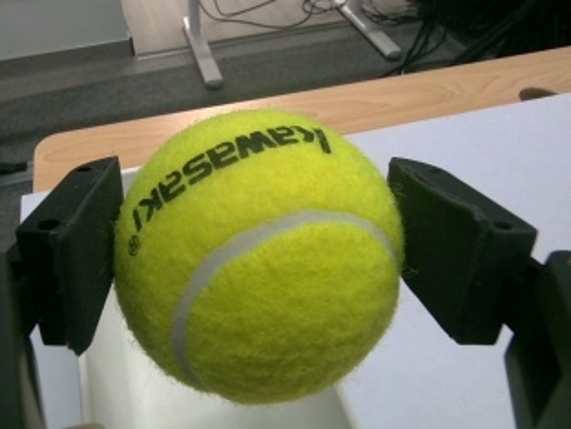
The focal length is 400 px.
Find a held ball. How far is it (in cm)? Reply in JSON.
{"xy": [256, 256], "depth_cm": 6.0}
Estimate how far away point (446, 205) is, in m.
0.083
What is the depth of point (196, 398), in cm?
22.9
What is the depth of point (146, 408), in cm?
22.8
